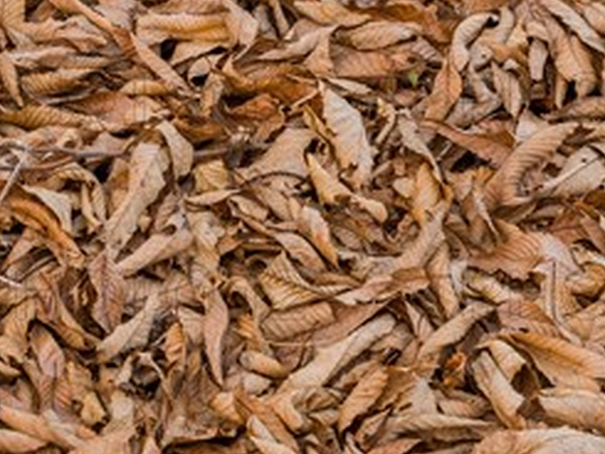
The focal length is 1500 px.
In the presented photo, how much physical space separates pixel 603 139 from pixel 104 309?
0.82m

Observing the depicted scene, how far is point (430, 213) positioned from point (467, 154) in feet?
0.52

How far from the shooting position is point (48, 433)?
190 cm

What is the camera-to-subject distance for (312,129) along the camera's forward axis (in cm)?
225

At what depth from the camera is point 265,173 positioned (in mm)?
2203

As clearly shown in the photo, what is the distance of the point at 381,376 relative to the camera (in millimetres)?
1986

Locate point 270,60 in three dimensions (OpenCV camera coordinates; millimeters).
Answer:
(-50, -262, 2342)

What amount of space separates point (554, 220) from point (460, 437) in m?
0.42

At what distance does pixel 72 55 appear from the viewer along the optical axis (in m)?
2.30

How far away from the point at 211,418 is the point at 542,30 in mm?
890

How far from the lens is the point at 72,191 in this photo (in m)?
2.15

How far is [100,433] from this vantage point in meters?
1.93

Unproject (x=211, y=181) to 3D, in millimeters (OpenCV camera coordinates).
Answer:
(-133, -67, 2175)

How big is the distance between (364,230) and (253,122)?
250 millimetres

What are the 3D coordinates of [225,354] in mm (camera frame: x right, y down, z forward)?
(-104, 172, 2032)

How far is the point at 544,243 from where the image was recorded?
218 cm

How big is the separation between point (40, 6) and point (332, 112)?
52 centimetres

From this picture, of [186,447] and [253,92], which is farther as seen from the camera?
[253,92]

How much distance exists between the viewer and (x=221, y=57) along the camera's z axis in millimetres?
2341

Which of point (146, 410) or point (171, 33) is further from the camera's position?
point (171, 33)

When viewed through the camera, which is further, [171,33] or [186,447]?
[171,33]
